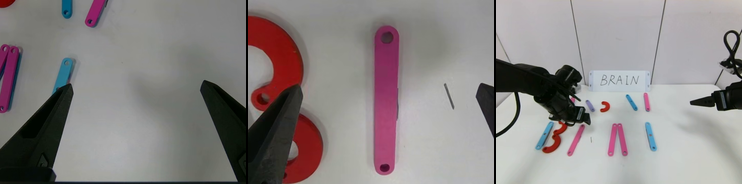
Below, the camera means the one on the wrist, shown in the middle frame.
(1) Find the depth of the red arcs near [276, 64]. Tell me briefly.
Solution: Approximately 6.4 inches.
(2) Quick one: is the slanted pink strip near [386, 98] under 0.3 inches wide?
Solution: nope
